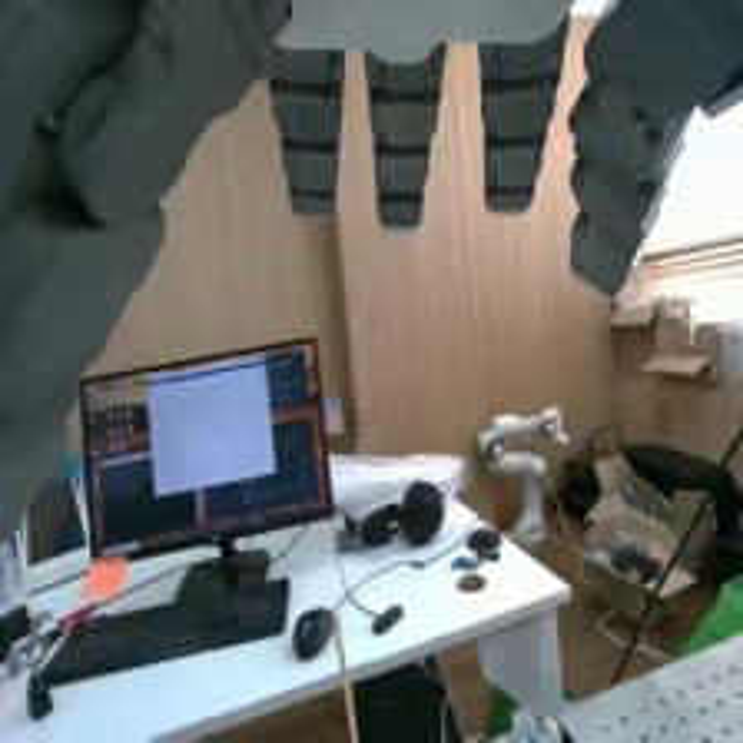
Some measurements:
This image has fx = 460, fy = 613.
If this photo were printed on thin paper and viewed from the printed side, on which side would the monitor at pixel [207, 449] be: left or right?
Left

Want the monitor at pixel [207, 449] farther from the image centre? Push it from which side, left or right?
Right

